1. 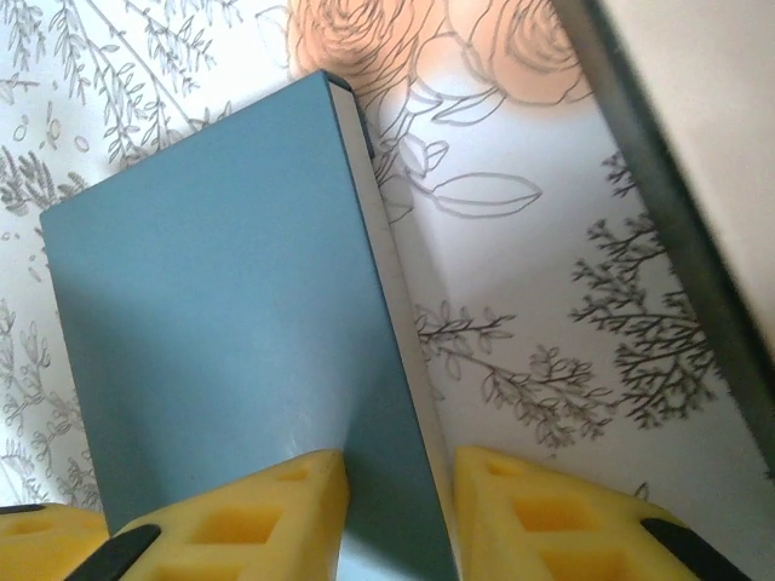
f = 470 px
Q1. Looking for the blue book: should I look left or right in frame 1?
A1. left

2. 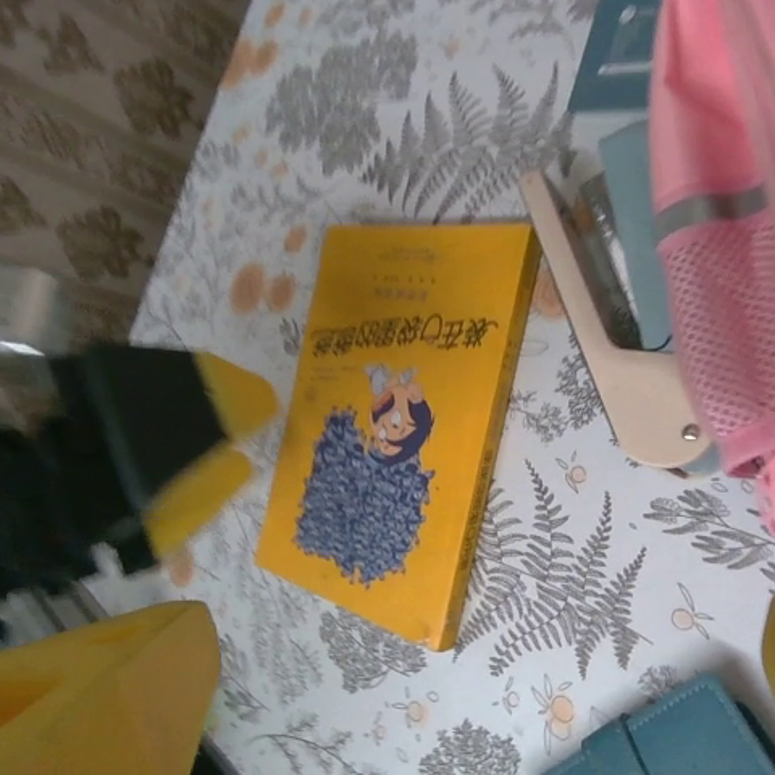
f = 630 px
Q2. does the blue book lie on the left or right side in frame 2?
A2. right

